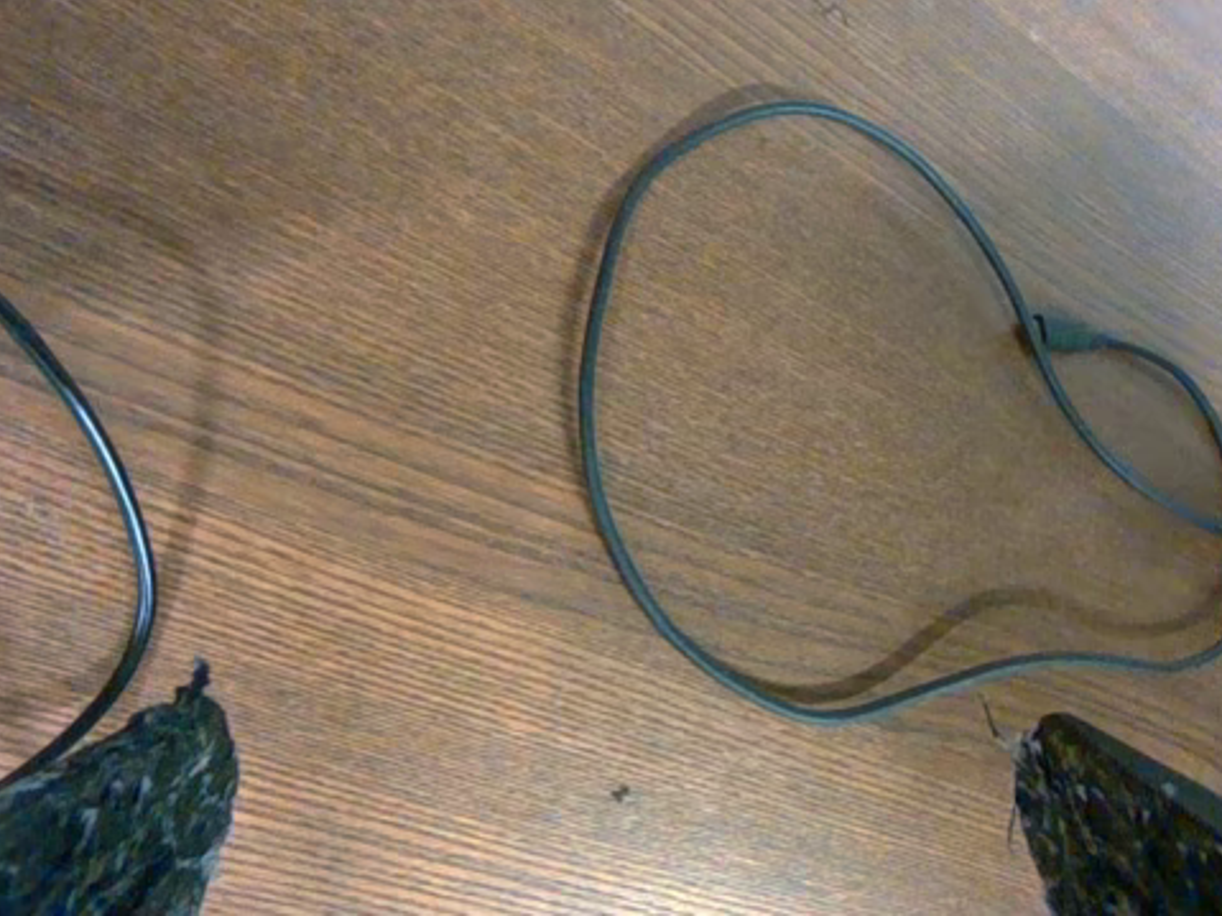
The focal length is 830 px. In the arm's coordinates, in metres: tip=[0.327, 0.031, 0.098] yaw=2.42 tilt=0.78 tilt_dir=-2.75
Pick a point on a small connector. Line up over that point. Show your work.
Small connector: at (1065, 332)
Spot straight below the gripper: (447, 695)
Offset right in the image ≈ 0.221 m
Offset up in the image ≈ 0.128 m
Image right, in the arm's axes = (cos(yaw), sin(yaw)) = (cos(2.42), sin(2.42)) = (-0.751, 0.661)
Image up, in the arm's axes = (-sin(yaw), cos(yaw)) = (-0.661, -0.751)
Move = offset right × image right + offset up × image up = 0.221 × (-0.751, 0.661) + 0.128 × (-0.661, -0.751) = (-0.251, 0.050) m
Target = tip + move = (0.327, 0.031) + (-0.251, 0.050) = (0.076, 0.081) m
Distance to move = √((-0.251)² + 0.050²) = 0.256 m
Already lined up (within 0.02 m)? 0.256 ≥ 0.02, so no
